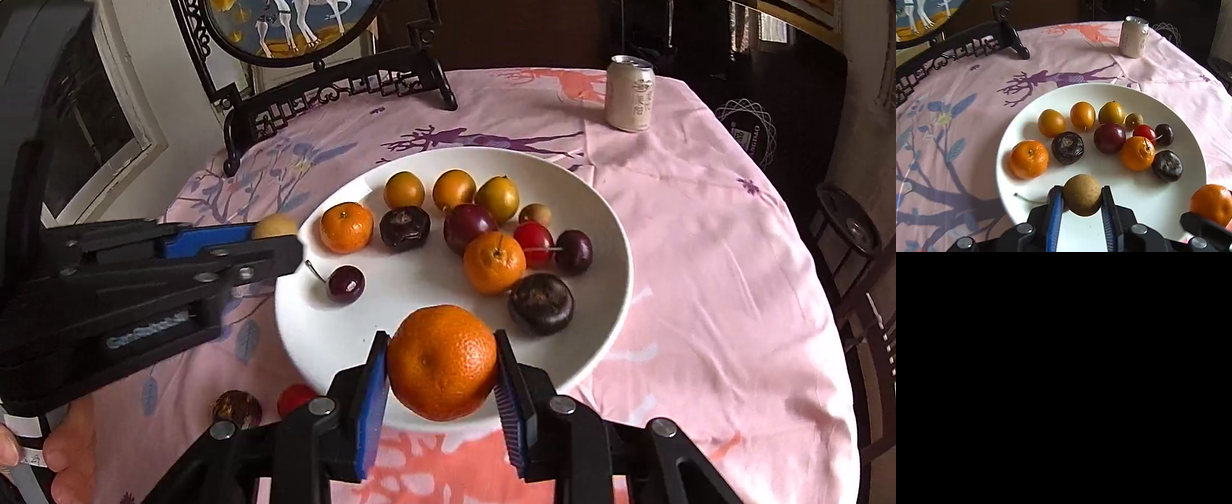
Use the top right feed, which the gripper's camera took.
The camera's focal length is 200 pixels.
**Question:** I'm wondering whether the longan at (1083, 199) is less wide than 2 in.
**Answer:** Yes

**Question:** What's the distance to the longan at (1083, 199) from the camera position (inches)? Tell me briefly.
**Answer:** The z-distance from the camera to the longan at (1083, 199) is 4.3 in.

